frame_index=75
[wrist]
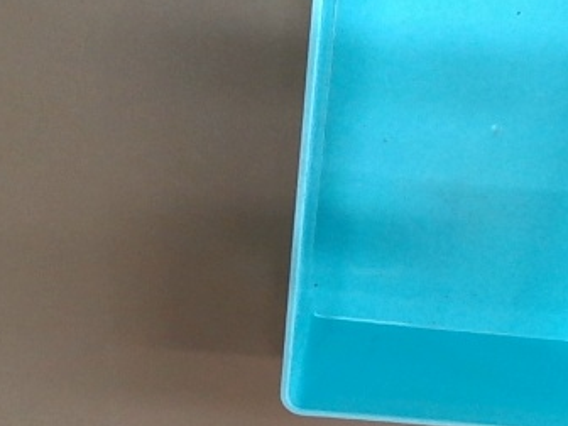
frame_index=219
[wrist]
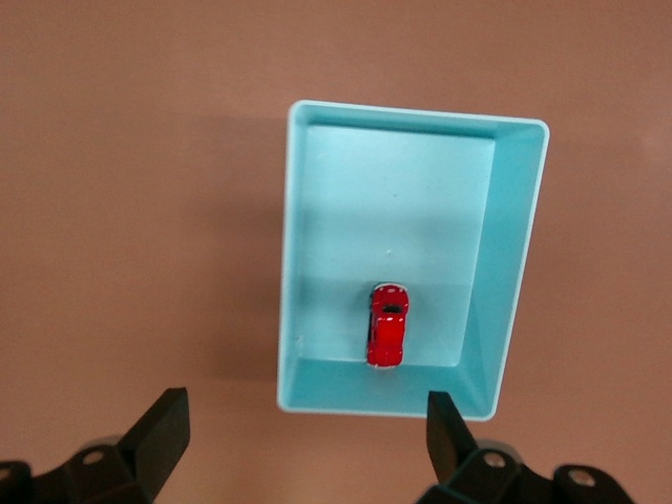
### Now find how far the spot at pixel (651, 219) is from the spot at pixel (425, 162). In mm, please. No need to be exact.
about 293 mm

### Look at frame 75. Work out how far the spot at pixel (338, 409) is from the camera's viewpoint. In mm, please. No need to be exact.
about 383 mm

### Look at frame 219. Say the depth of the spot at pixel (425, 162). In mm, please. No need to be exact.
about 473 mm

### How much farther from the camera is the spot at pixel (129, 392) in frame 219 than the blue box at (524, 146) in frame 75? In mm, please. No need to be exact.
120 mm

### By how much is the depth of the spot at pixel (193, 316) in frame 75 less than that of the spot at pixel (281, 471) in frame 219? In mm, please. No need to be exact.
92 mm

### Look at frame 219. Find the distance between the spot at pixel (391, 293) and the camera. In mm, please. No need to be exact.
about 481 mm

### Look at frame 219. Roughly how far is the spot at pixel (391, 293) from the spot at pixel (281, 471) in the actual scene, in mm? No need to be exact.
about 314 mm

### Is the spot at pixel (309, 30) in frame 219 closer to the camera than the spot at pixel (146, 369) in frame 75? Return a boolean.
true

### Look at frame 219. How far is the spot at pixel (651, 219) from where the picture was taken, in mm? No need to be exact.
about 497 mm

